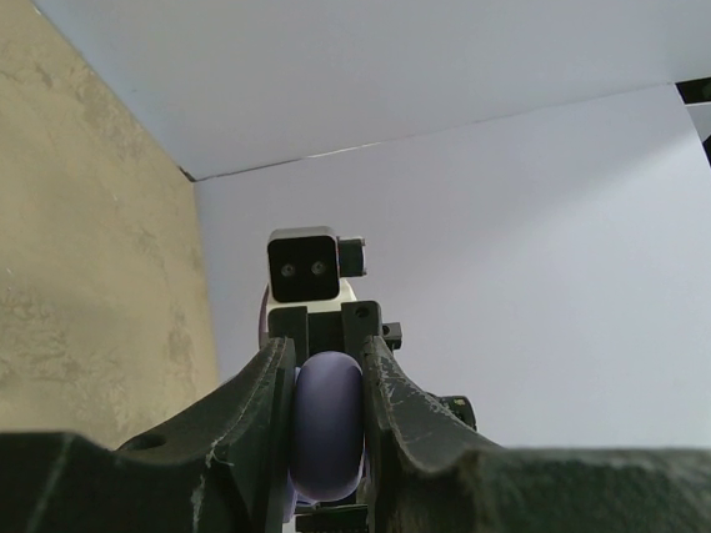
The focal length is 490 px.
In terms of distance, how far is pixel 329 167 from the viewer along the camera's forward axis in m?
0.893

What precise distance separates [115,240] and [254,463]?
0.496 meters

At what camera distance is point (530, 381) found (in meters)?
0.787

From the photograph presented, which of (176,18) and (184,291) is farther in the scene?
(184,291)

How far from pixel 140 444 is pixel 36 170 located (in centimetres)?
41.4

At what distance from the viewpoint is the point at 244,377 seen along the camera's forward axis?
10.7cm

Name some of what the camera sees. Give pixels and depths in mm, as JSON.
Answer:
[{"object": "lilac charging case", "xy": [326, 423], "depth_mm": 122}]

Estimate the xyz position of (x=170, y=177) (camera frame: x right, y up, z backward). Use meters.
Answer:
(-0.282, 0.135, -0.738)

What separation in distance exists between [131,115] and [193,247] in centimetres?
22.7

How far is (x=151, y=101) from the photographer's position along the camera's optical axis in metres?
0.652

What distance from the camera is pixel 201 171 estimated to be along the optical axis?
2.833 feet

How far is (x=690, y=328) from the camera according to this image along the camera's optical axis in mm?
810

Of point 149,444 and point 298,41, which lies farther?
point 298,41

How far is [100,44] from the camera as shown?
538mm

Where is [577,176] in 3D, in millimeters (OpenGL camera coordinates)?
(403, 163, -876)

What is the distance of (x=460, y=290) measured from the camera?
2.707ft

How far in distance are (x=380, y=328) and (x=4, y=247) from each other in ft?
0.910

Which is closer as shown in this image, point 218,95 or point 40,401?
point 40,401
